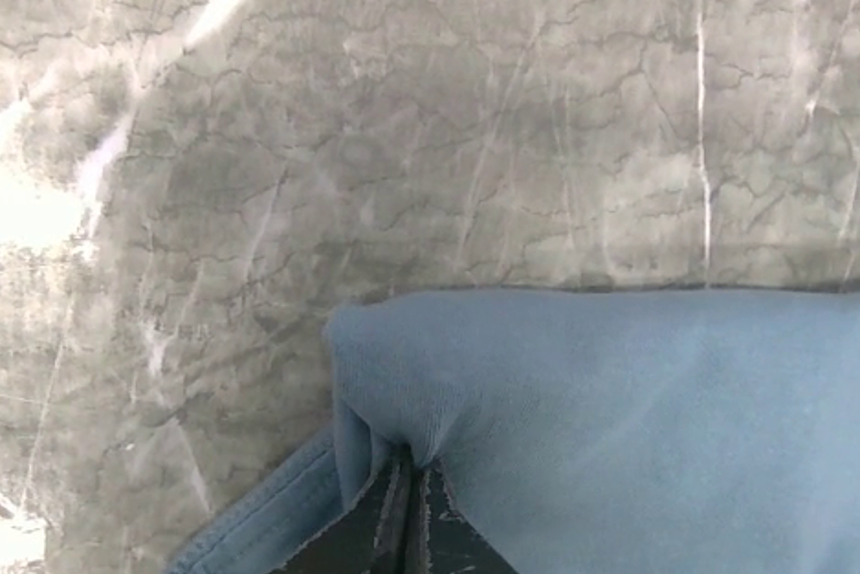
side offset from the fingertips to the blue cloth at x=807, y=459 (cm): right by 9.6
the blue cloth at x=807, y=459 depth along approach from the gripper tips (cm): 1.9
